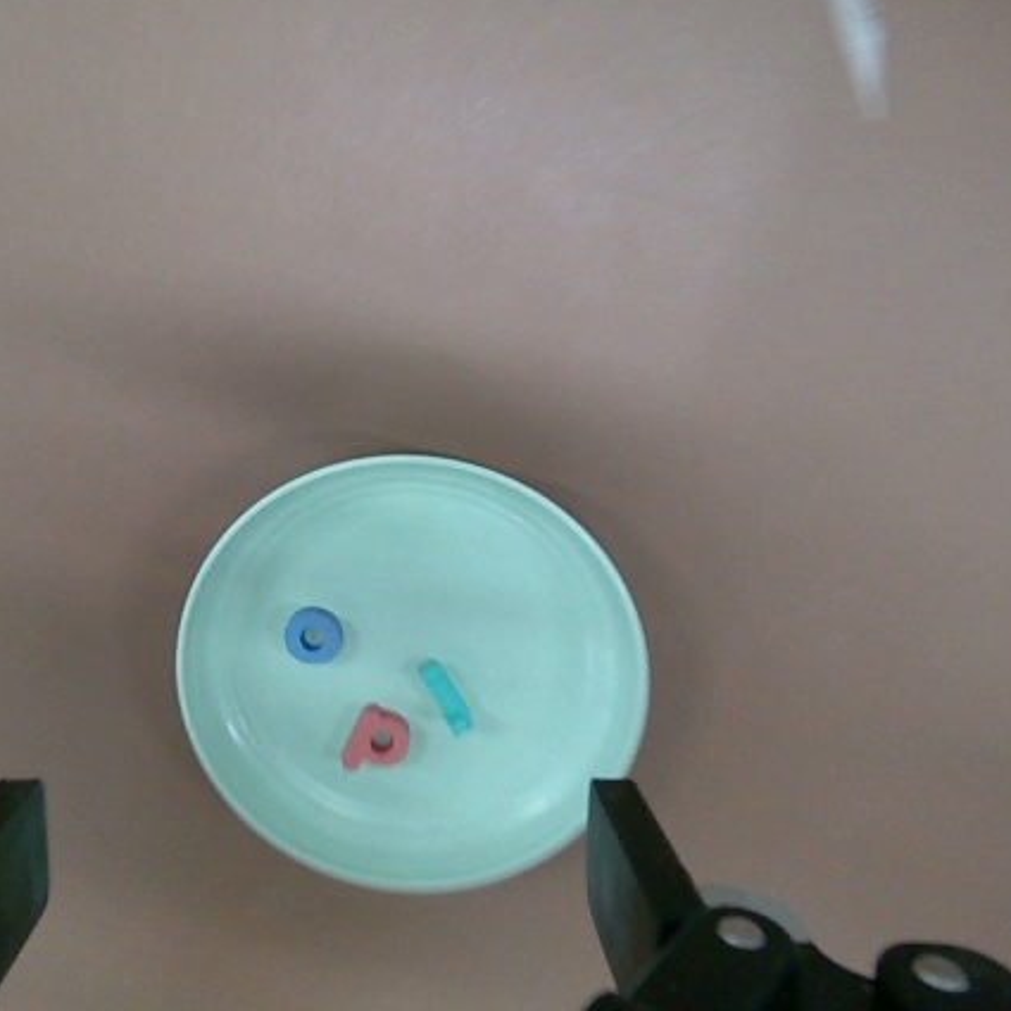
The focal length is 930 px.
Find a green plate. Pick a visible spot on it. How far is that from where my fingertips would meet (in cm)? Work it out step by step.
Where the fingertips would meet: pixel (320, 799), depth ≈ 16.4 cm
Green plate: pixel (436, 557), depth ≈ 40.0 cm
Ahead = object depth − fingertip depth = 40.0 − 16.4 = 23.6 cm
Right of the fingertips ≈ 3.5 cm
Down from the fingertips ≈ -1.6 cm
Distance = √(ahead² + right² + down²) = √(23.6² + 3.5² + (-1.6)²) = 23.9 cm
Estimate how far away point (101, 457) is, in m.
0.408
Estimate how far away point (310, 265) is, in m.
0.383
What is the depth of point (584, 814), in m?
0.392
